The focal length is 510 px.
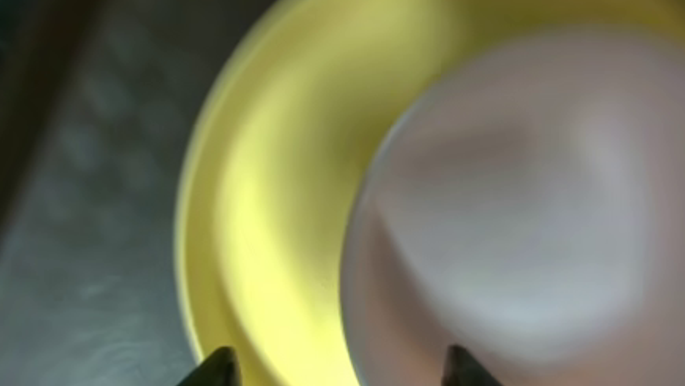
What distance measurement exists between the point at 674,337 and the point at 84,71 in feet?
0.688

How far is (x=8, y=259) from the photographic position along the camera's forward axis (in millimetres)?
160

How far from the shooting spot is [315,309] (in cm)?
16.2

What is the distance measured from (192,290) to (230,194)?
0.031 m

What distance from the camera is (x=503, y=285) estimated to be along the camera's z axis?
0.168 m

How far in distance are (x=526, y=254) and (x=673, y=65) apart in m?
0.073

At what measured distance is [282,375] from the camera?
0.525 feet

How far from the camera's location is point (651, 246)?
0.168m

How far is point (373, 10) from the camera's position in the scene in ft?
0.536

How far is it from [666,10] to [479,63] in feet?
0.231

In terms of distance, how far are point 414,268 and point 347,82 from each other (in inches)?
2.49

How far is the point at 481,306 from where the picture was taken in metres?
0.167

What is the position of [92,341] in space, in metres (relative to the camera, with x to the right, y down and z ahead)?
(-0.081, 0.048, 0.162)

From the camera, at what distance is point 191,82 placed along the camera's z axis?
0.166 metres

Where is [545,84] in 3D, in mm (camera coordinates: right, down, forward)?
(64, -34, 161)

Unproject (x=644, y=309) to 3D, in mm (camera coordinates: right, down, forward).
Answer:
(100, 39, 169)

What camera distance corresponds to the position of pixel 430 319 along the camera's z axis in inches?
6.49

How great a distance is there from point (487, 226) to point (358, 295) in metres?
0.048
